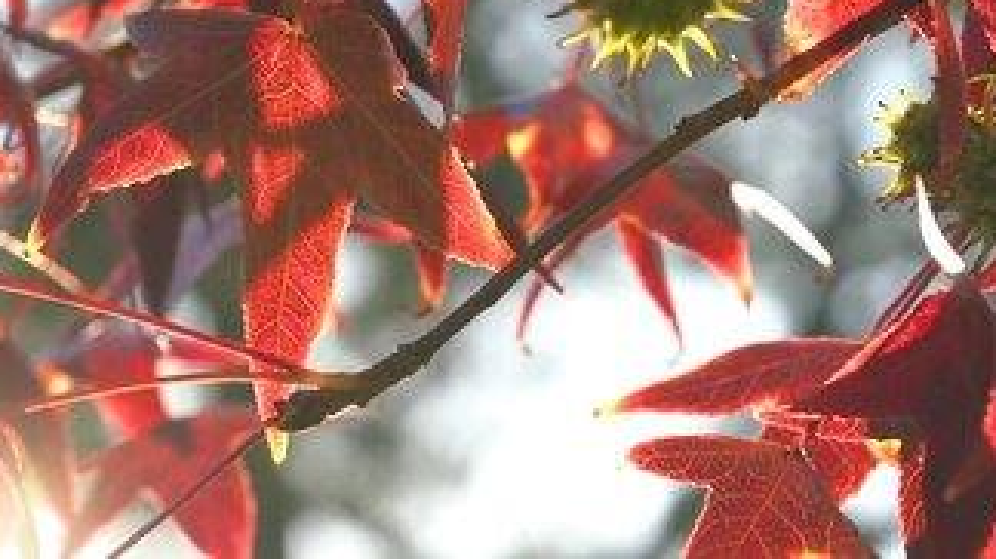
the red autumn leaf near (284, 152) grip opening: 7.3 centimetres
the red autumn leaf near (284, 152) camera range: 79.7 centimetres
